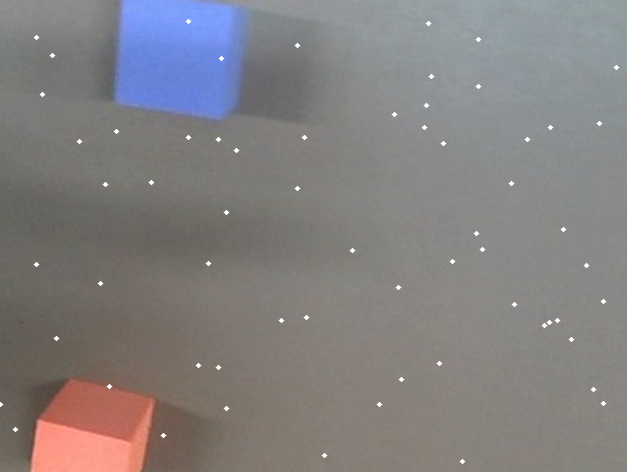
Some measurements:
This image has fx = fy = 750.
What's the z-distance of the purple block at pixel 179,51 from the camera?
39.2 centimetres
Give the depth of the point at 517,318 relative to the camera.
48.9 centimetres
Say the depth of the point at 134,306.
50.1 centimetres
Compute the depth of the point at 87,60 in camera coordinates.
45.4 centimetres
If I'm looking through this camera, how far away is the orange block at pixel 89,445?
46.5 centimetres
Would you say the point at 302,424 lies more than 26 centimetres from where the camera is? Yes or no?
yes
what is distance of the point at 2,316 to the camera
50.8 centimetres
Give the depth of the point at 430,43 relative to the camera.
44.2 centimetres
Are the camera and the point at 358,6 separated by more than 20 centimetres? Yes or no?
yes
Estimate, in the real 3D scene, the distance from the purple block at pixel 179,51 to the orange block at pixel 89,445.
25.3 centimetres
